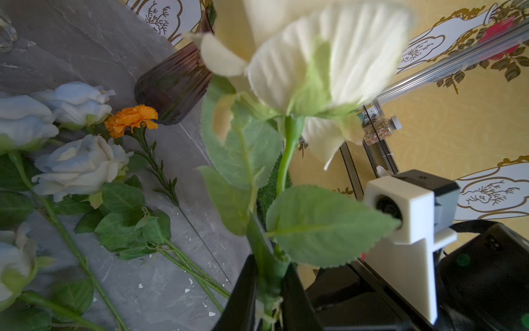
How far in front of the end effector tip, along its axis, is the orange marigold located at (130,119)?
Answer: 220 mm in the pointing direction.
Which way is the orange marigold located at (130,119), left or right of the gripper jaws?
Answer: Left, as far as I can tell.
